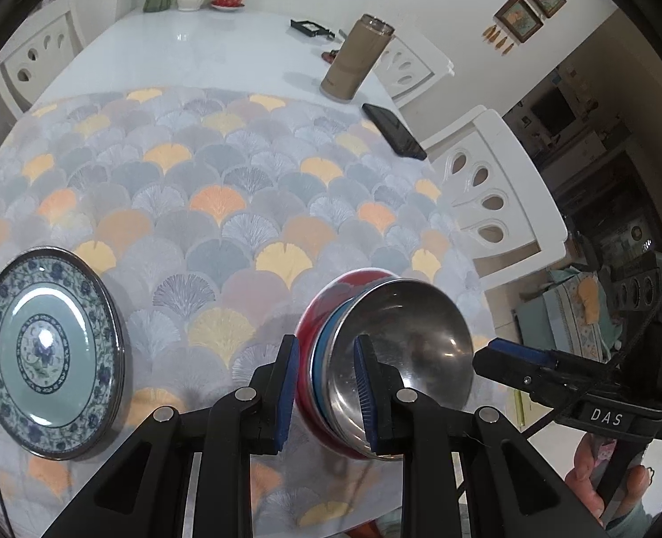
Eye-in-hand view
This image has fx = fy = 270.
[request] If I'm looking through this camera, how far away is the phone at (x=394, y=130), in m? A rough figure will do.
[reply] approx. 0.45 meters
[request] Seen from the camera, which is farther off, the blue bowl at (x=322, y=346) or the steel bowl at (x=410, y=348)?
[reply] the steel bowl
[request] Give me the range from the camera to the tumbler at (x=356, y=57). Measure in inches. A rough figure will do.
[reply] approx. 14 inches
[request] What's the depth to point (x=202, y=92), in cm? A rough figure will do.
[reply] approx. 30 centimeters
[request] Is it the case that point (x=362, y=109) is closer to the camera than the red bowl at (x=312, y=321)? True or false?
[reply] false
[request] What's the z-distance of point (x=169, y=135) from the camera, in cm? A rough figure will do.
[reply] approx. 25 centimeters
